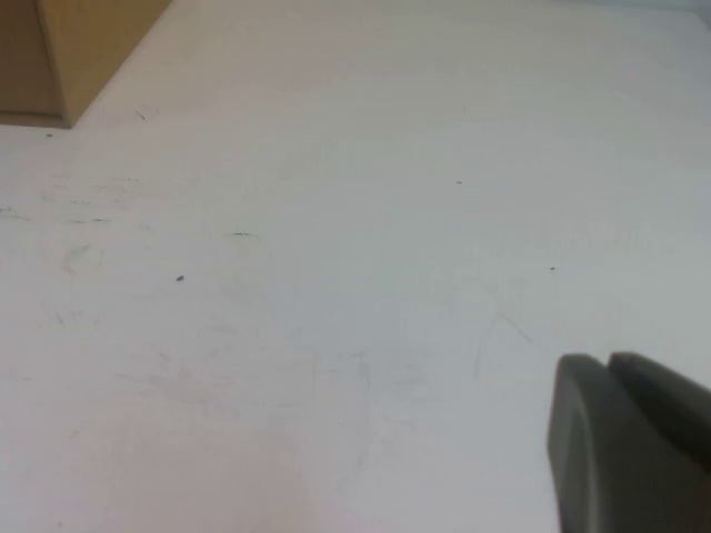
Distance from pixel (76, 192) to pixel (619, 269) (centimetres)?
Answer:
30.6
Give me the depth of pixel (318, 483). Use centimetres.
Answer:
25.1
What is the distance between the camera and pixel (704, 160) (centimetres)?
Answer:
44.1
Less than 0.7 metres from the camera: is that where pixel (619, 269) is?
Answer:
Yes
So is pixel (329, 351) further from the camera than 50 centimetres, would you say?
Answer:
No
